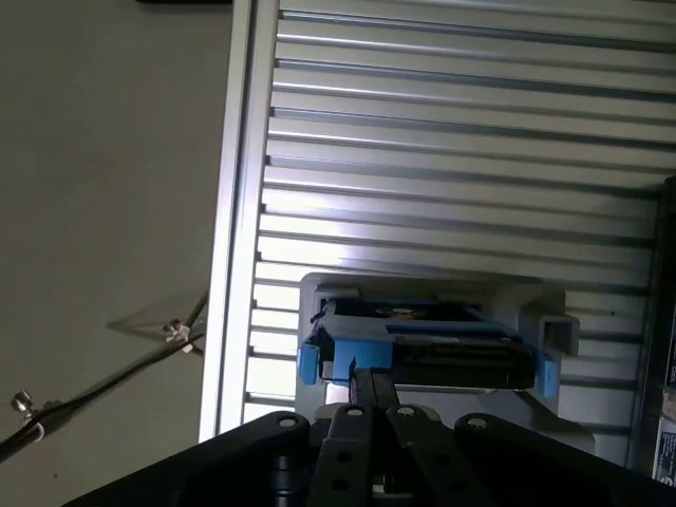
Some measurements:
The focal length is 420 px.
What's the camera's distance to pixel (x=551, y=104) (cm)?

33.6 cm

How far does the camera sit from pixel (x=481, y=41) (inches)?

13.2 in

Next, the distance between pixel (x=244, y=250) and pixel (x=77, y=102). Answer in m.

1.144 m

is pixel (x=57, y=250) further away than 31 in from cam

yes

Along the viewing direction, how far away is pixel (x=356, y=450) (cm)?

8.7 cm

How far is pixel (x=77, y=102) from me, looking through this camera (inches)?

46.2 in

